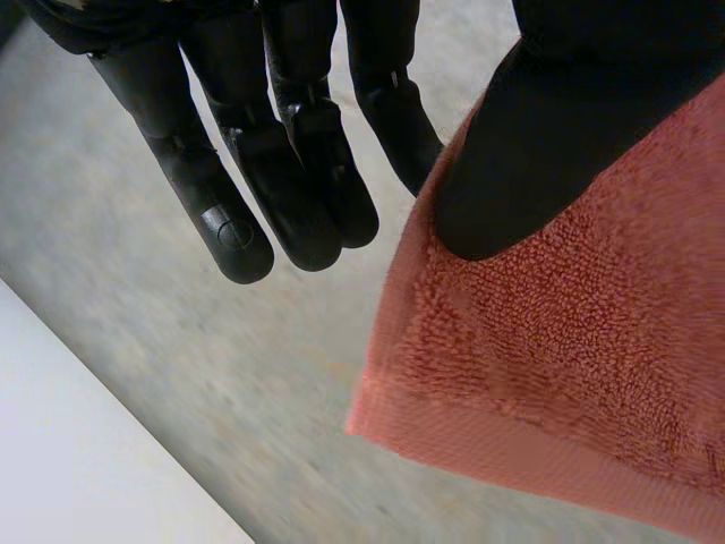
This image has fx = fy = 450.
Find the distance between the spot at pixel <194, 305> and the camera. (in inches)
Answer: 25.9 in
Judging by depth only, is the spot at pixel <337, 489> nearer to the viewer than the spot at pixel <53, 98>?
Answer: yep
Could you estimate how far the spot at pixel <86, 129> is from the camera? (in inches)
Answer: 34.2 in
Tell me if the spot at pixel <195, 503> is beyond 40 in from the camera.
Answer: nope
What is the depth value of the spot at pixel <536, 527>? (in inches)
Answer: 17.3 in
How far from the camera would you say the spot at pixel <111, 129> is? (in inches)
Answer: 33.2 in
